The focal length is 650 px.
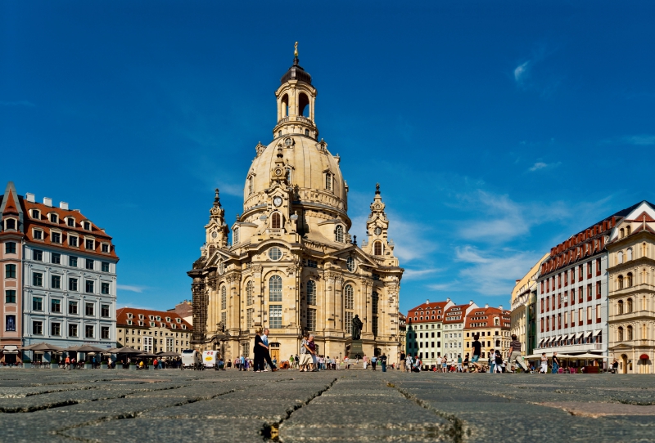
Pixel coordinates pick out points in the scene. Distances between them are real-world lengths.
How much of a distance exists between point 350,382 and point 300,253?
61.5 m

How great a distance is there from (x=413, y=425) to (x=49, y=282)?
66149 mm

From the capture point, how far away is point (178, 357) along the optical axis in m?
77.6

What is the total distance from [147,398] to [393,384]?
5.87m

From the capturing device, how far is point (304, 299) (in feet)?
250

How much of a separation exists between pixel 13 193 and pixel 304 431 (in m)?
70.0

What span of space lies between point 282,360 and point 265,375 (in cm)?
5140

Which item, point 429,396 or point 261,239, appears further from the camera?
point 261,239

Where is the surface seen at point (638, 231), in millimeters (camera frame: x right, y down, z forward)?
(26077, 859, 54375)

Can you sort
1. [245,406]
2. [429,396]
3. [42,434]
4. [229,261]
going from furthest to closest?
[229,261] > [429,396] > [245,406] > [42,434]

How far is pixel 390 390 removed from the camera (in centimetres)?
859

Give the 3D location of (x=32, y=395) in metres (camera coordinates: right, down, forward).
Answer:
(-3.18, 1.88, 6.99)

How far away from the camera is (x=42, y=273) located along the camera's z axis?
6341cm

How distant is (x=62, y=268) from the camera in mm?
65250

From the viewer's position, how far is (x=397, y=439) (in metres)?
3.56

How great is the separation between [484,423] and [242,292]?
7549 centimetres

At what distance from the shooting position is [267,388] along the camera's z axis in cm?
907

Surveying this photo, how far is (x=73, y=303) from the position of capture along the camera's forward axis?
216 ft

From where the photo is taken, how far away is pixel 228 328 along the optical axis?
78812 millimetres

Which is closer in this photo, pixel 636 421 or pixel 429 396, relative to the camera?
pixel 636 421

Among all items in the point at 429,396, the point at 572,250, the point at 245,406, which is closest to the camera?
the point at 245,406

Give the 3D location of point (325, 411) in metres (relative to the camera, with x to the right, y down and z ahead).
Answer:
(-0.02, 1.47, 4.99)

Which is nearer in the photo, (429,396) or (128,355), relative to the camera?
(429,396)
